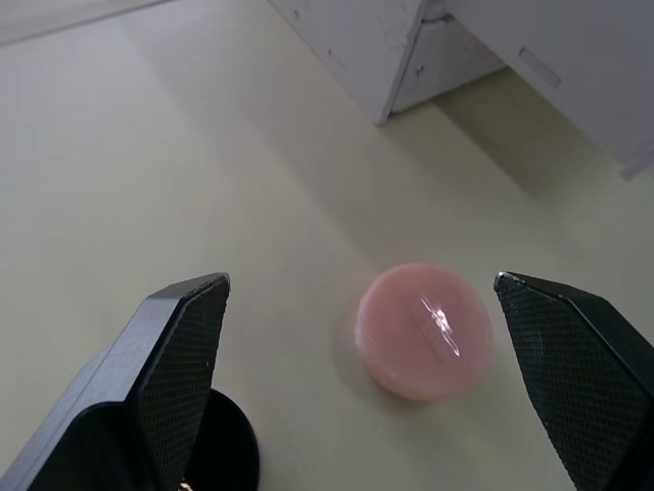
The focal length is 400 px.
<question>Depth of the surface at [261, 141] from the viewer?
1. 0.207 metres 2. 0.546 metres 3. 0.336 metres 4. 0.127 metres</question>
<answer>1. 0.207 metres</answer>
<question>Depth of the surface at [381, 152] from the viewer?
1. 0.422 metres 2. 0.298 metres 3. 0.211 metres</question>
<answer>3. 0.211 metres</answer>
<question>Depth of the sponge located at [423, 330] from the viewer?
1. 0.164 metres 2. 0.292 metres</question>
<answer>1. 0.164 metres</answer>
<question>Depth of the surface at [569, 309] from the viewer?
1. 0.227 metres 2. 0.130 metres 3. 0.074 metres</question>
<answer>3. 0.074 metres</answer>
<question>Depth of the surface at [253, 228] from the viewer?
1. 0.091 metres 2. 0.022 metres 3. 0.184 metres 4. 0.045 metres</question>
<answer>3. 0.184 metres</answer>
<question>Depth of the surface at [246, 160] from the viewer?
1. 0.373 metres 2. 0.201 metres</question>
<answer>2. 0.201 metres</answer>
